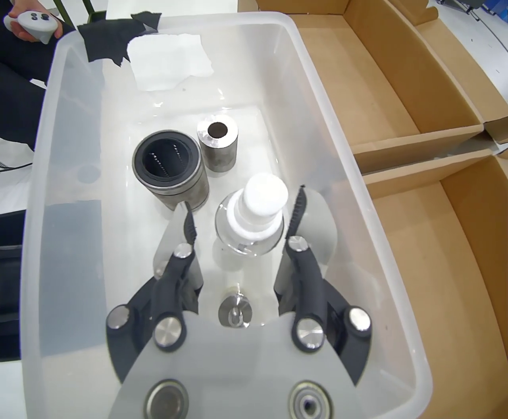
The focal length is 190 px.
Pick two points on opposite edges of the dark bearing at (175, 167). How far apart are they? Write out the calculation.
Physical span ≈ 5.0 cm
Edges: (153, 193), (197, 144)
Span in the image = √((197 - 153)² + (193 - 144)²) = 66 px
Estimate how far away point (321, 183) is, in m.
0.15
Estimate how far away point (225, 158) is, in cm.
19.0
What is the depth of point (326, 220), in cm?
9.8
